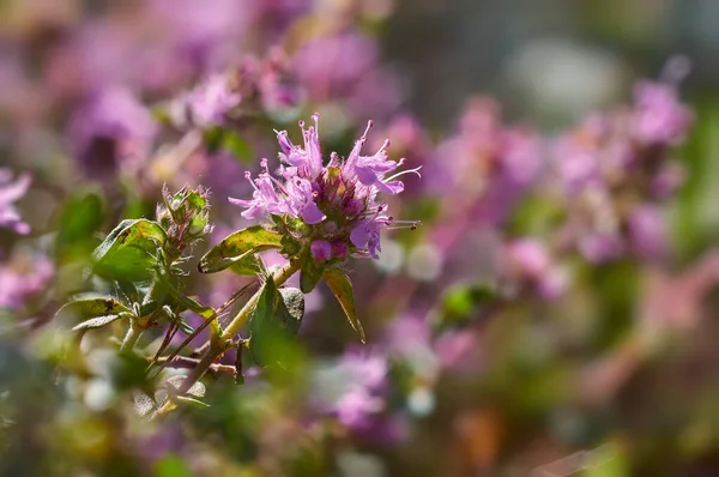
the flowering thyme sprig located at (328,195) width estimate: 1.9 centimeters
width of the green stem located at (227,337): 0.1 centimeters
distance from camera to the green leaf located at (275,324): 14.0 centimeters
